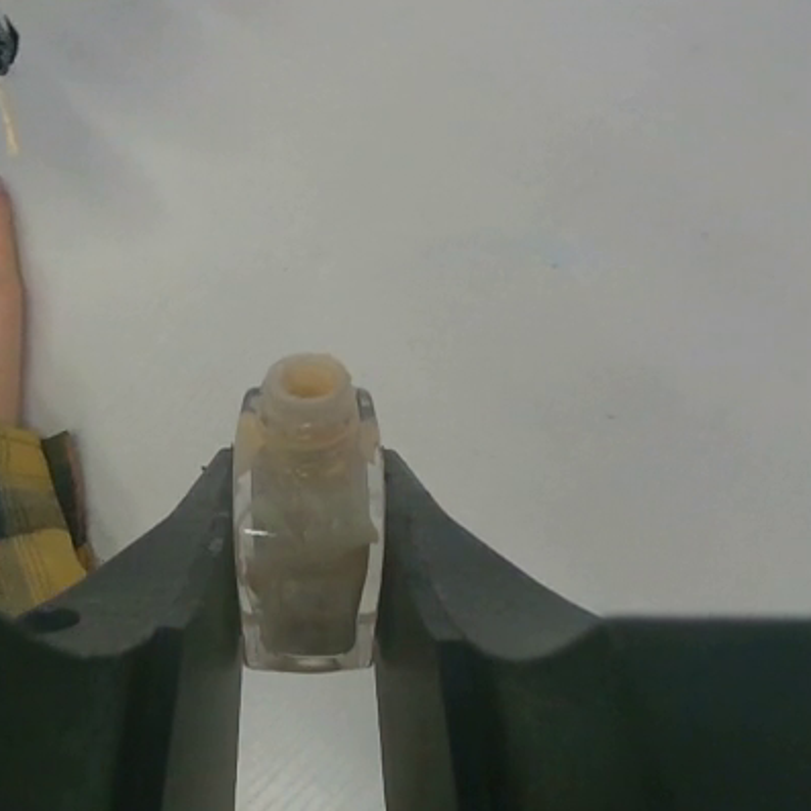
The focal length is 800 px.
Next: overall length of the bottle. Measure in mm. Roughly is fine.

45 mm

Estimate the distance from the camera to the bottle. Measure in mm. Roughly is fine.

108 mm

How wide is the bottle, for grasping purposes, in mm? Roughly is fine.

20 mm

